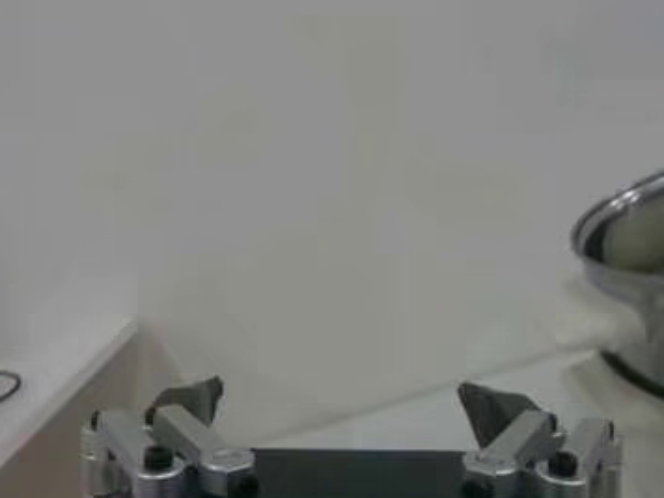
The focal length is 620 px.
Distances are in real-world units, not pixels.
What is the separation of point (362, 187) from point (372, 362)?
213mm

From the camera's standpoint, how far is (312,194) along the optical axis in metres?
0.711

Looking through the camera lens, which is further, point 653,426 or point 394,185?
point 394,185

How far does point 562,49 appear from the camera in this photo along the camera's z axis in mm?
657

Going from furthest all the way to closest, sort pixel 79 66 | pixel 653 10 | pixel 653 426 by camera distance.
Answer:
pixel 79 66, pixel 653 10, pixel 653 426

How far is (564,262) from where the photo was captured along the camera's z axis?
706 mm

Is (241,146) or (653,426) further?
(241,146)

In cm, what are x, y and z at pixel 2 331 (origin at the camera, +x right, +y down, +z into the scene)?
(-42.3, 10.5, 77.7)

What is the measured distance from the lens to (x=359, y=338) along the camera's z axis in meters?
0.743

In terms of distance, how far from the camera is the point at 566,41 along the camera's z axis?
0.655 m

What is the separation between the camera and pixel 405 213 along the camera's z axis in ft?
2.324

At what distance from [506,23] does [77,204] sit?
0.535m

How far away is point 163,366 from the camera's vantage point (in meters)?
0.770

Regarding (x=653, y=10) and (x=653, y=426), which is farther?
(x=653, y=10)

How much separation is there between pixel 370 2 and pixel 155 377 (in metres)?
0.517

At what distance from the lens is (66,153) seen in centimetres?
72.2

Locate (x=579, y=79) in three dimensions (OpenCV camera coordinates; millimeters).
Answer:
(266, -183, 662)

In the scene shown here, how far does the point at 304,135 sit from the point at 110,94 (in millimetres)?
231

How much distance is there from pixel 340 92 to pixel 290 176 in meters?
0.110

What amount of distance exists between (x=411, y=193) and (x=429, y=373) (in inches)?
8.69

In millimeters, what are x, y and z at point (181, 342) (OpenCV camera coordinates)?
(-187, 116, 761)

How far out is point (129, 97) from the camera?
2.306ft

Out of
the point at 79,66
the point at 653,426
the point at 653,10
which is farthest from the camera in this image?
the point at 79,66
